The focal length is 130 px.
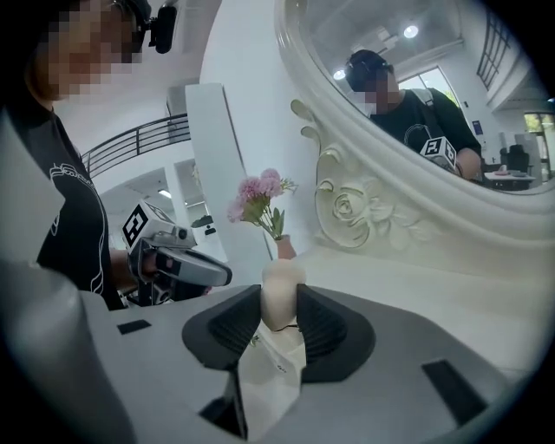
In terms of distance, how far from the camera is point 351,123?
141mm

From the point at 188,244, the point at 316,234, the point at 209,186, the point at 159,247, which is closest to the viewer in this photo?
the point at 159,247

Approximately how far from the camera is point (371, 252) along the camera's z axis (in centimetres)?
19.0

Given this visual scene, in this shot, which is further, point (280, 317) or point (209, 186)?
point (209, 186)

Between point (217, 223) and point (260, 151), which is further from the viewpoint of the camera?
point (217, 223)

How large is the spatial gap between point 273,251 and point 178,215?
94.69 inches

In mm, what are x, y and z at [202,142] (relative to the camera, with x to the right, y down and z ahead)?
(-413, -434, 605)

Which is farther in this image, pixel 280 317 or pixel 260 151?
pixel 260 151

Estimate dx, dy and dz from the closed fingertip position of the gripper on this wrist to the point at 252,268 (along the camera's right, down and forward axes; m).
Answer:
(-0.136, 0.226, 0.631)

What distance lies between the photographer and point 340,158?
0.186 m

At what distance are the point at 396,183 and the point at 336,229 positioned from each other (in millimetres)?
136

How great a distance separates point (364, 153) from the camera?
5.69 inches

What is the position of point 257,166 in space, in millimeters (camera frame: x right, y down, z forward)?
(-88, -239, 550)

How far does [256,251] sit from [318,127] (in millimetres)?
674

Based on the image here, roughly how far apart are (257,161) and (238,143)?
0.273m

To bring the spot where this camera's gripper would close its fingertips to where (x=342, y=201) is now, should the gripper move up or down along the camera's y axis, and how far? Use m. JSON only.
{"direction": "up", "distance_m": 0.085}

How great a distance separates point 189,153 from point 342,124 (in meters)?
3.103

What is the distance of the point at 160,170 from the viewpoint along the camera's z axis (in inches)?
82.50

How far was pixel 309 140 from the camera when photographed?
24.7cm

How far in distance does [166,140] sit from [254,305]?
149.37 inches

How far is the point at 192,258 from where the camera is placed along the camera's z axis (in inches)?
6.03

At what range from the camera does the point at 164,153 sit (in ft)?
6.641

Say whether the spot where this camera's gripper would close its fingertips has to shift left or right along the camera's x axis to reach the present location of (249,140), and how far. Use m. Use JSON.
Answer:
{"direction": "left", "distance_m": 0.120}

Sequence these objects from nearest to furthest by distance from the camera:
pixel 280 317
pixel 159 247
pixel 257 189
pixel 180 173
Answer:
pixel 280 317
pixel 159 247
pixel 257 189
pixel 180 173

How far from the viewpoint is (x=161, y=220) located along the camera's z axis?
16.4 centimetres

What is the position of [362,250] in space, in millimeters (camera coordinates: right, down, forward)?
(151, 51, 204)

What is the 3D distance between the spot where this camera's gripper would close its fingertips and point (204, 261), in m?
0.107
